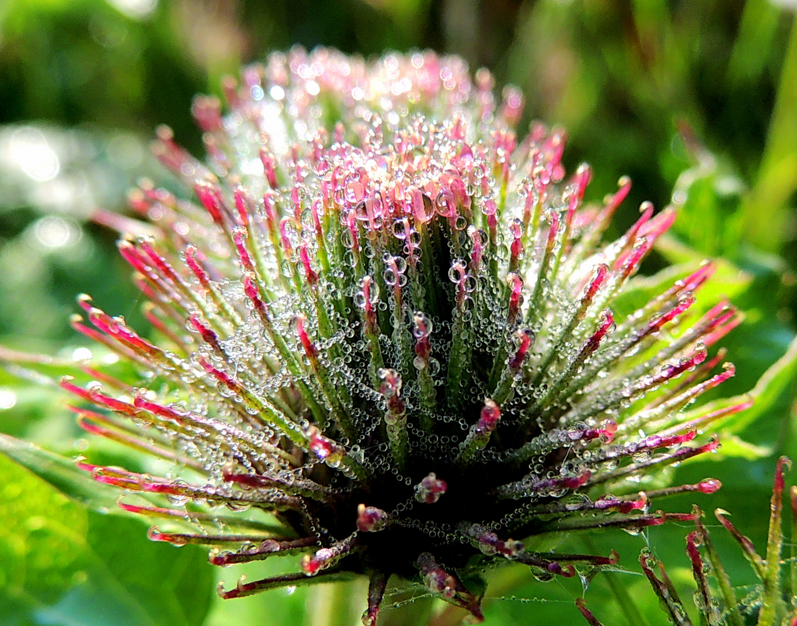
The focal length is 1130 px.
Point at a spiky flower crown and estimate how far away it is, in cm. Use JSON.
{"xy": [393, 337], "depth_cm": 5.1}
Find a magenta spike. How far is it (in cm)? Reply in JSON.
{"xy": [272, 585], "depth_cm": 4.9}
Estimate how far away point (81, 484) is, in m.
0.055
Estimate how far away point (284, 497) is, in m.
0.051
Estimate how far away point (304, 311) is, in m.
0.053
